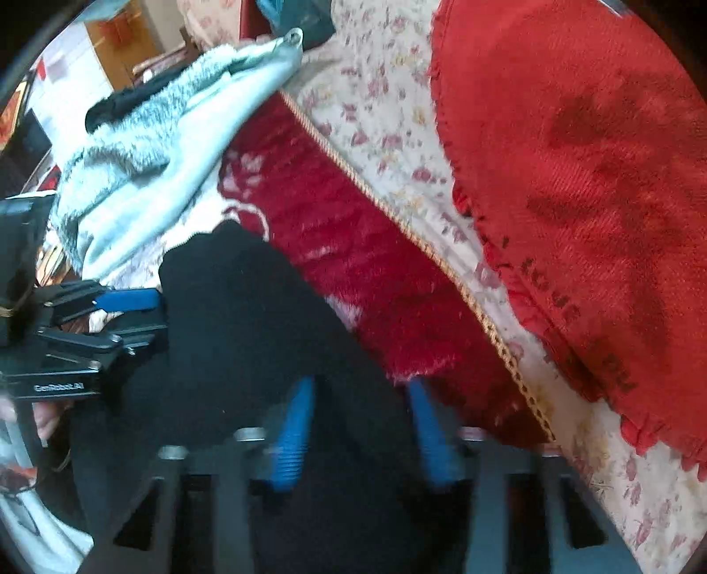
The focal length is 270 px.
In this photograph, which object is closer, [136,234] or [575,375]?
[575,375]

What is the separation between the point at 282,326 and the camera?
0.453 ft

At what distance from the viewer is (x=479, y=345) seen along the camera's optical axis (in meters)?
0.13

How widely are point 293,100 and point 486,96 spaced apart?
319 millimetres

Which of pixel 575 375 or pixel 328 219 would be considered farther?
pixel 328 219

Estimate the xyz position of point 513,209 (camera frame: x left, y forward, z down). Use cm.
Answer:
(-9.7, 13.8, -6.3)

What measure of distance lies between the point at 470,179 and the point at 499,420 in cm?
16.0

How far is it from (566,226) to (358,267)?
12.4cm

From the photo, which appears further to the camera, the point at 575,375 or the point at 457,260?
the point at 457,260

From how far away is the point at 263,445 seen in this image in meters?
0.08

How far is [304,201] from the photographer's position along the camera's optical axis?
22.4 centimetres

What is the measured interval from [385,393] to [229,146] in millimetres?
366

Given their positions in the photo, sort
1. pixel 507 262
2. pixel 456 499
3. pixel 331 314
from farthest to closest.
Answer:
pixel 507 262 > pixel 331 314 > pixel 456 499

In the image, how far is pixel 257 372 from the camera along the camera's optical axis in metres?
0.12

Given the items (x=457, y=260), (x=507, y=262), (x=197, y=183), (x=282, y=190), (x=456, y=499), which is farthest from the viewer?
(x=197, y=183)

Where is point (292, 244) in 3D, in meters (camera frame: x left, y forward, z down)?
(0.047, 0.191, -0.049)

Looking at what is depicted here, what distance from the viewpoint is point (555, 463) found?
57 millimetres

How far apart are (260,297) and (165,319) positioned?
0.08 metres

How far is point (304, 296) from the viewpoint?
0.15m

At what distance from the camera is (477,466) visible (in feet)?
0.21

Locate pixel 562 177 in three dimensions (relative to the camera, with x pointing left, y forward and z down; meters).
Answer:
(-0.102, 0.093, -0.066)

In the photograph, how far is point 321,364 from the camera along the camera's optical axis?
0.12m

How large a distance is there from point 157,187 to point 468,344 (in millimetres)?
399
